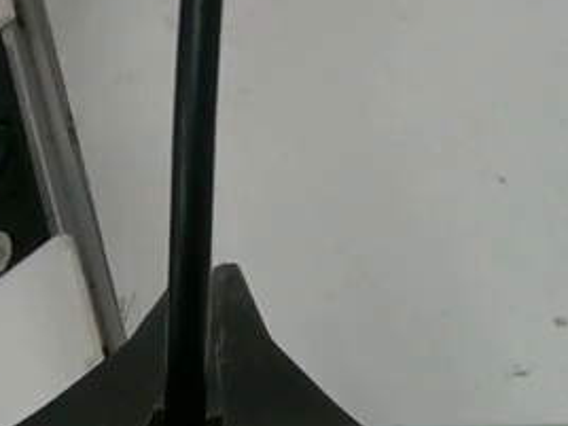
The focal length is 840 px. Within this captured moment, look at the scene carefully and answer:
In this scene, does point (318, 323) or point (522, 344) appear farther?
point (318, 323)

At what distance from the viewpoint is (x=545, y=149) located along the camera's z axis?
0.382 m

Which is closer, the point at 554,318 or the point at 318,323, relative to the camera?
the point at 554,318

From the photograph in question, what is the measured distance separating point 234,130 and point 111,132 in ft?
0.307

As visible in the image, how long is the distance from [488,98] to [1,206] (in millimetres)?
317

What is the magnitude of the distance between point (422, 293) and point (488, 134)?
0.081 metres

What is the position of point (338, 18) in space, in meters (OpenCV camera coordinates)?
(0.030, -0.109, 0.464)

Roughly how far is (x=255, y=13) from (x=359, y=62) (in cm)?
8.4

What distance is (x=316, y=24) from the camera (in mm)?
471

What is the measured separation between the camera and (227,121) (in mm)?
478

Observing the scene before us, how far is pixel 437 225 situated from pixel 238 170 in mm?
122

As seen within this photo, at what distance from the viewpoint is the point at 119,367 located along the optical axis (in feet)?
0.323

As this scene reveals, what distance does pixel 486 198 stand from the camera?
0.388 meters

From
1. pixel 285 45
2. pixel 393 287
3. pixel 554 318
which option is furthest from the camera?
pixel 285 45

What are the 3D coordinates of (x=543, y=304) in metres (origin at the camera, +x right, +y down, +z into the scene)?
(0.109, 0.038, 0.360)

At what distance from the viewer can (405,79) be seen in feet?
1.411

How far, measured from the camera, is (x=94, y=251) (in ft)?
1.632

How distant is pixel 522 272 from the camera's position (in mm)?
368

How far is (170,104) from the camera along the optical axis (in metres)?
0.504

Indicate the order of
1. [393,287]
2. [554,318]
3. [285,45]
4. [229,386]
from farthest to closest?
[285,45] > [393,287] > [554,318] > [229,386]

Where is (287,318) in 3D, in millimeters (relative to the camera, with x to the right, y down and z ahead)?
(1, 52, 417)

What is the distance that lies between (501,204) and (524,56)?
0.075 metres

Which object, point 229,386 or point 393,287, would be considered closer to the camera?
point 229,386
